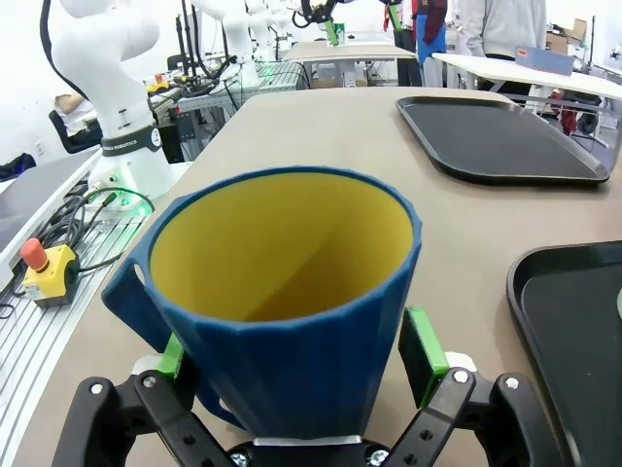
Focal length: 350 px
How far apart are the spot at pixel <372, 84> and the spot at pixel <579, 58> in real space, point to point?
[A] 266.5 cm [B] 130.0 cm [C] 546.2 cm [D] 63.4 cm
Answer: [A] 266.5 cm
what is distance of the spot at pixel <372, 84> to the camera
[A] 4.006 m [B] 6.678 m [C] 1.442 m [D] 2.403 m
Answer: [A] 4.006 m
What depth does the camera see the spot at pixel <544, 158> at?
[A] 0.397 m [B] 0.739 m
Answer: [A] 0.397 m
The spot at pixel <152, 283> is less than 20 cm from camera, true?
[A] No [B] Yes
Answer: [B] Yes
